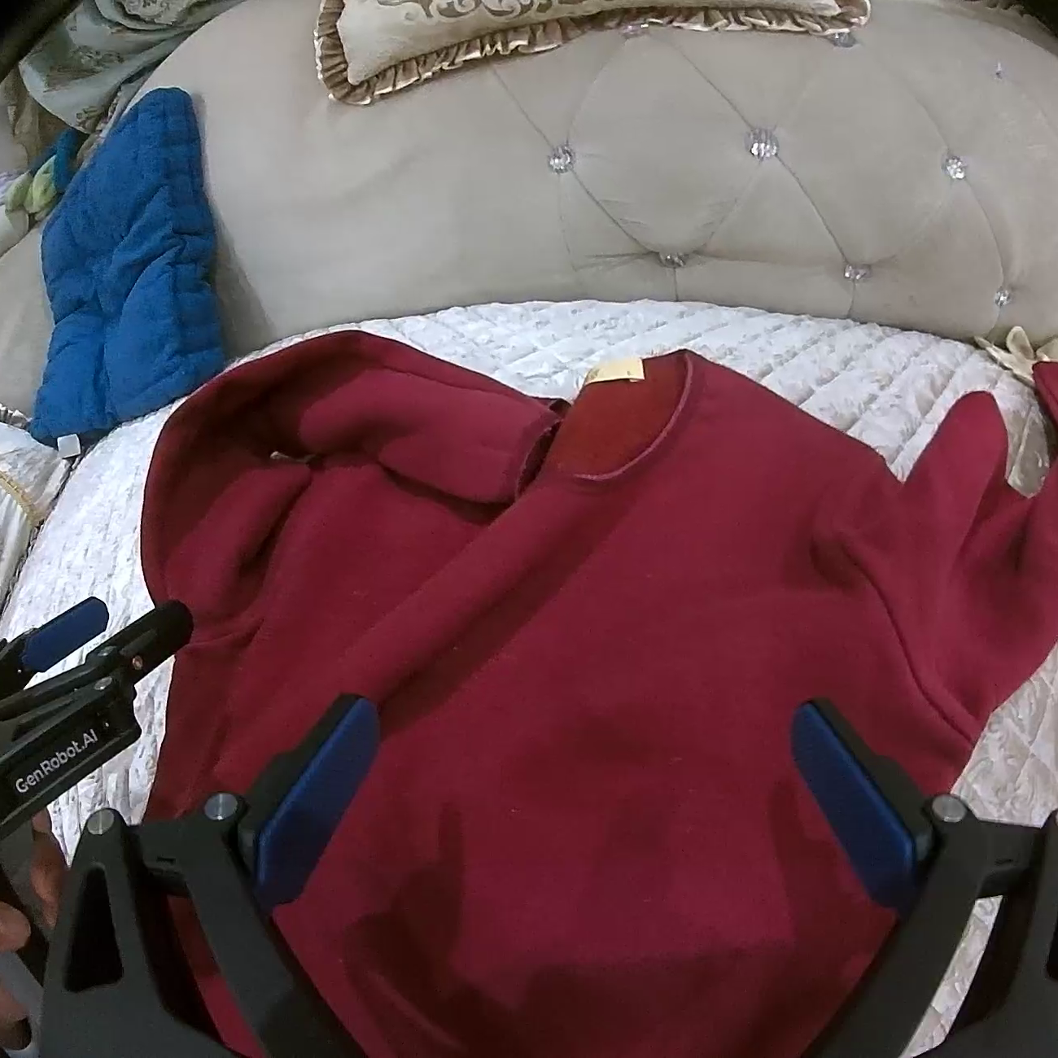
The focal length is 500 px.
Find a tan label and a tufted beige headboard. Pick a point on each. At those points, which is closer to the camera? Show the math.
Tan label: pixel (628, 369), depth ≈ 23.6 cm
Tufted beige headboard: pixel (736, 152), depth ≈ 26.2 cm
Depths: 23.6 < 26.2
Answer: tan label
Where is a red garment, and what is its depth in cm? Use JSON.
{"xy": [588, 615], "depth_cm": 17.9}
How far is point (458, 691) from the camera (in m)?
0.167
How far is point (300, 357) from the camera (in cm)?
23.7
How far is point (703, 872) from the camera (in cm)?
12.0
